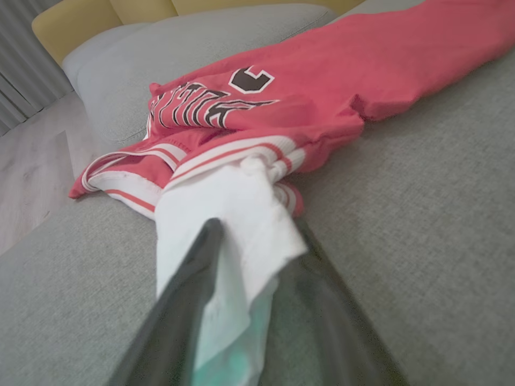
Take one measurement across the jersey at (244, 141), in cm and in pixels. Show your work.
True span ≈ 28.9 cm
Edge pixels: (103, 190), (505, 52)
Span in the image = √((505 − 103)² + (190 − 52)²) = 425 px
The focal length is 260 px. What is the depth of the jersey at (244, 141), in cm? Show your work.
Depth = focal length × true span ÷ span in the image = 260 × 28.9 ÷ 425 = 17.7 cm
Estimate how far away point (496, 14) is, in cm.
17.7
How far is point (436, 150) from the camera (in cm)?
12.8
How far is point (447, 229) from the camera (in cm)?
10.3
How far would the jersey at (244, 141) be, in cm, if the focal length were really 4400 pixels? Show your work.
Depth = focal length × true span ÷ span in the image = 4400 × 28.9 ÷ 425 = 299.2 cm
